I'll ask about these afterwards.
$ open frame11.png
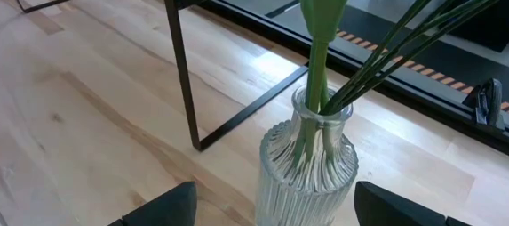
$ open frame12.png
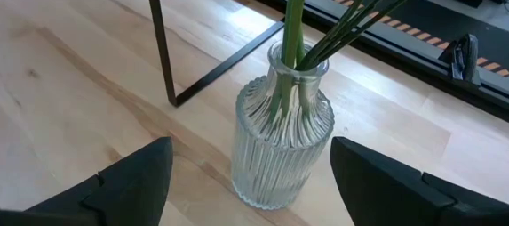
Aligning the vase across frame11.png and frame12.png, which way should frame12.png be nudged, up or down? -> down
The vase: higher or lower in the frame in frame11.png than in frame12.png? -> lower
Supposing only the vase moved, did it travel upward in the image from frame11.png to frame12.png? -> yes
